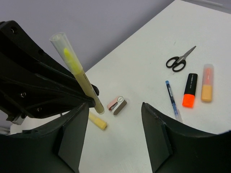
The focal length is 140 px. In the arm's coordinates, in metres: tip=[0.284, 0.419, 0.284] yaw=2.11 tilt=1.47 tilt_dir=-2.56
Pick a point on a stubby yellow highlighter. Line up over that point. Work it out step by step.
Stubby yellow highlighter: at (97, 120)
Where the gripper would land: (160, 151)
Offset right in the picture ≈ -0.183 m
Offset up in the picture ≈ 0.105 m
Picture right, in the arm's axes = (cos(yaw), sin(yaw)) = (cos(2.11), sin(2.11)) = (-0.513, 0.858)
Picture up, in the arm's axes = (-sin(yaw), cos(yaw)) = (-0.858, -0.513)
Move = offset right × picture right + offset up × picture up = -0.183 × (-0.513, 0.858) + 0.105 × (-0.858, -0.513) = (0.004, -0.211) m
Target = tip + move = (0.284, 0.419) + (0.004, -0.211) = (0.288, 0.208) m
Distance to move = √(0.004² + (-0.211)²) = 0.211 m
Lined up before moving (within 0.02 m)? 0.211 ≥ 0.02, so no
